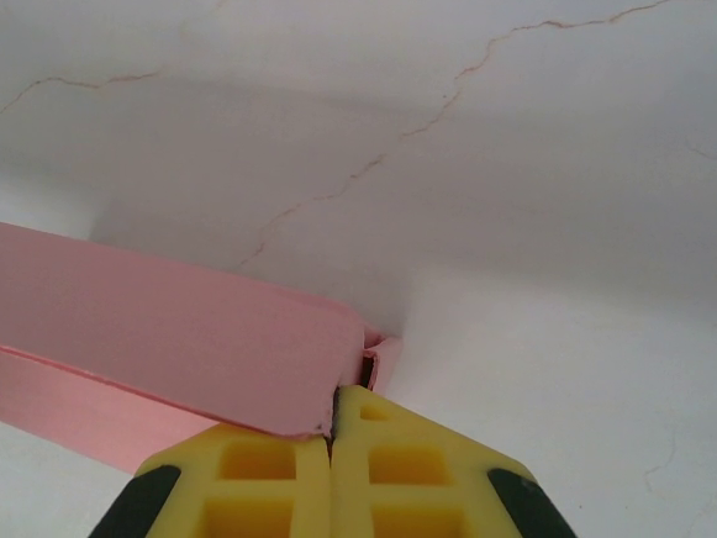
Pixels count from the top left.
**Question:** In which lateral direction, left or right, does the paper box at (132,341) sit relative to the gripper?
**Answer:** Left.

